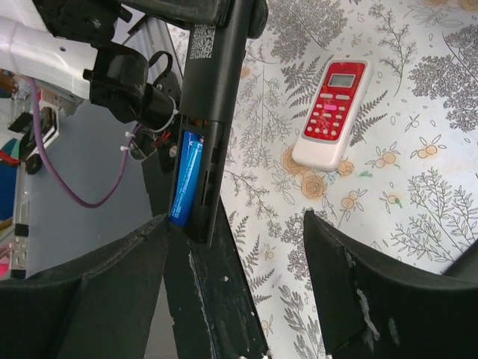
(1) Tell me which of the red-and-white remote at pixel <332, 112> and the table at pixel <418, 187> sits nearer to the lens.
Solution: the table
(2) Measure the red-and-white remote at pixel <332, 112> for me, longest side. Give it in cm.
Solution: 13.1 cm
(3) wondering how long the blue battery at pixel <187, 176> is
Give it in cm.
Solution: 4.5 cm
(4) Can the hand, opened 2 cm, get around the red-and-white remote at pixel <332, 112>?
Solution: no
